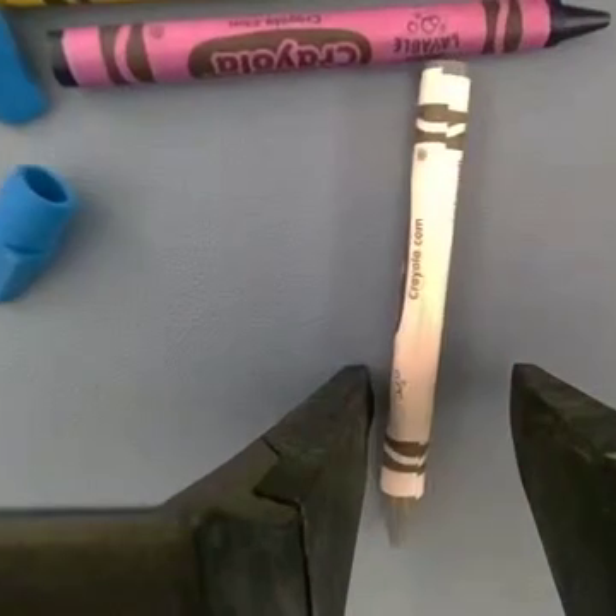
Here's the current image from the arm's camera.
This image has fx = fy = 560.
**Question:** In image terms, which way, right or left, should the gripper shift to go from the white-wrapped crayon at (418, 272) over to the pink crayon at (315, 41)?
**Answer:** Left.

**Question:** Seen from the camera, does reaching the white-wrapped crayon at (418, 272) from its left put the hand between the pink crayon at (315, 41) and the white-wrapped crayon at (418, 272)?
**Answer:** Yes.

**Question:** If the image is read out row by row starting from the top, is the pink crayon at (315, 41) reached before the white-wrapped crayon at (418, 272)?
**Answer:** Yes.

